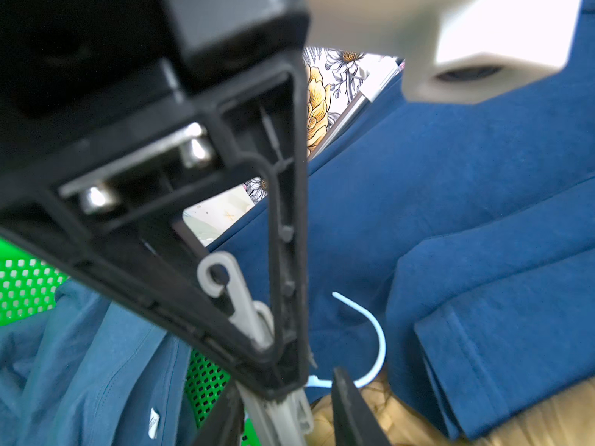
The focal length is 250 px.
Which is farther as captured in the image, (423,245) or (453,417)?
(423,245)

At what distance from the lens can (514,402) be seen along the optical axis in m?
0.12

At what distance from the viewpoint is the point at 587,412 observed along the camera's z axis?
104 millimetres

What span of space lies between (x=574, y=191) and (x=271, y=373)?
0.621 feet

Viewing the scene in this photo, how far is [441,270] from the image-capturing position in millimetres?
174

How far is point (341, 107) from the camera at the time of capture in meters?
0.59

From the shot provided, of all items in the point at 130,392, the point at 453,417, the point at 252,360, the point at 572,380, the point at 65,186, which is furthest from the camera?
the point at 130,392

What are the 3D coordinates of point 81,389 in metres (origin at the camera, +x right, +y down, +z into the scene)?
(-0.156, 0.112, 0.173)

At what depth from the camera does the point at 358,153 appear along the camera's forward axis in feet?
1.17

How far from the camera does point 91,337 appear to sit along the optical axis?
0.22 m

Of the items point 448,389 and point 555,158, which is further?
point 555,158

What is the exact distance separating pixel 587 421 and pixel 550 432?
0.044ft

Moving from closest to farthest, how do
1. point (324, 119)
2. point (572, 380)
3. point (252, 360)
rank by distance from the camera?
point (252, 360)
point (572, 380)
point (324, 119)

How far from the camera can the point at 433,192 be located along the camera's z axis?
26.4 centimetres

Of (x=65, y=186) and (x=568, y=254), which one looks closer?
(x=65, y=186)

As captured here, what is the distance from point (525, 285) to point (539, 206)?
0.173ft

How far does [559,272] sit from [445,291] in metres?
0.05

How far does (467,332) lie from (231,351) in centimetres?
13.3

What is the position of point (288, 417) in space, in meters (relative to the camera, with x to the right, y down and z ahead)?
(-0.003, 0.058, 0.078)

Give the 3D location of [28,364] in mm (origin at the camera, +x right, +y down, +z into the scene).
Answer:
(-234, 115, 208)

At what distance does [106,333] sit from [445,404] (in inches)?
9.72

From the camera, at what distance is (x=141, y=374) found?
7.68 inches

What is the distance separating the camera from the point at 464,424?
13.1 centimetres
